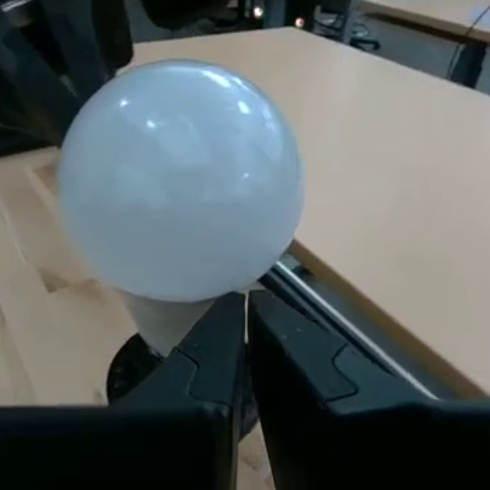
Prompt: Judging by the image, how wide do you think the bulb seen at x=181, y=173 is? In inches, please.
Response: 2.2

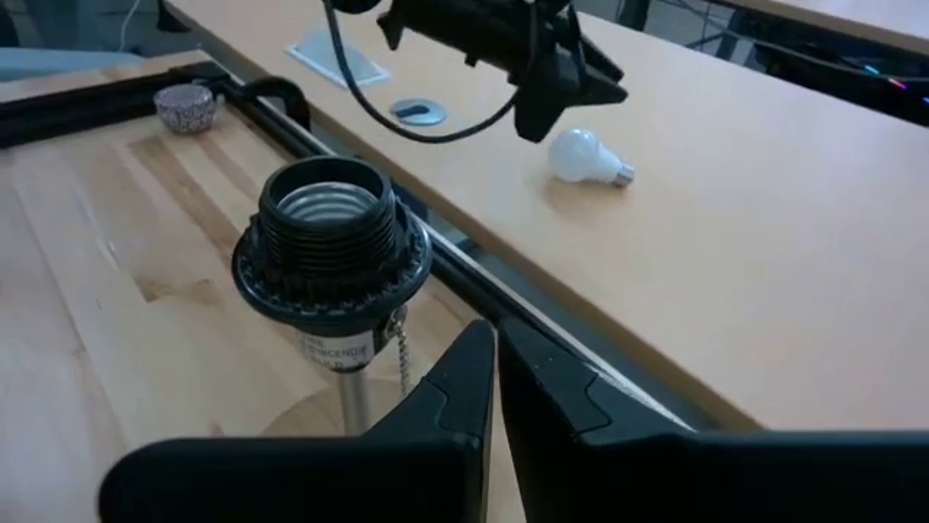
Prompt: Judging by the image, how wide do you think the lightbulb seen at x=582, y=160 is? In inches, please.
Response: 1.9

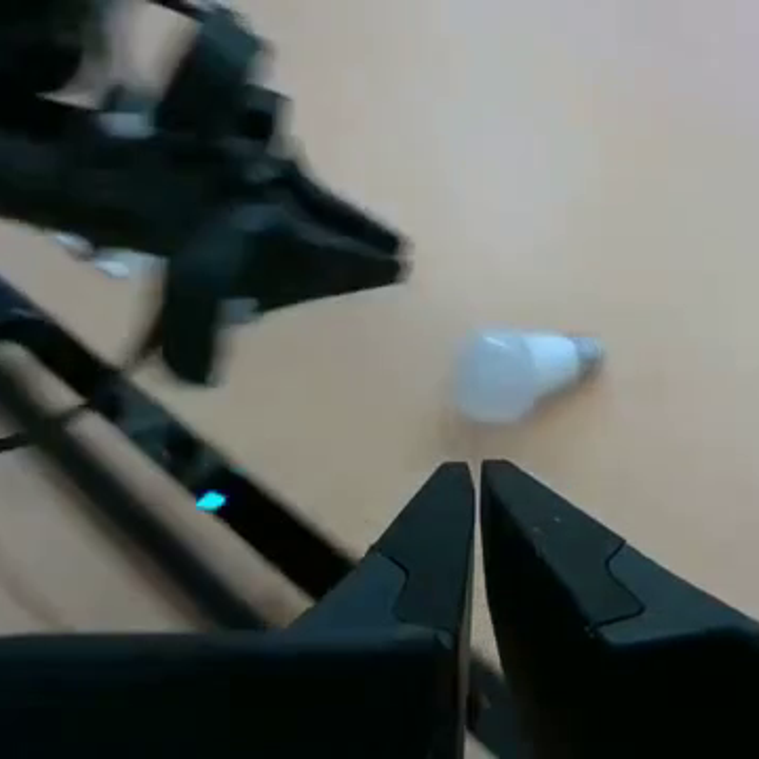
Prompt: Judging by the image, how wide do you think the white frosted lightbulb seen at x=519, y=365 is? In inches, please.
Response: 2.1

